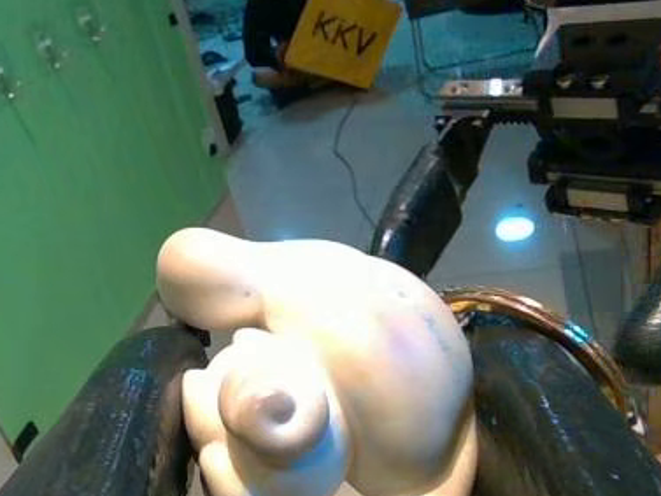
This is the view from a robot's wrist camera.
**How much farther away does the point at (419, 177) sit than the point at (260, 403) in m?**
approximately 0.146 meters

**Could you check which is nearer to the camera, the point at (379, 356) or the point at (447, 176)?**
the point at (379, 356)

**Q: distance between the point at (447, 176) and the point at (262, 449) in m?**
approximately 0.160 meters

**How far does the camera sit from the point at (99, 69) in m?**
approximately 0.777 meters

**What's the camera depth reading for the point at (262, 449) in m?**
approximately 0.076 meters

**Could you tell me how far apart the point at (99, 69) and the point at (419, 177) really are in m?**
approximately 0.648 meters

**what is distance of the point at (446, 453) to the camera
(Unit: m)**
approximately 0.081 meters

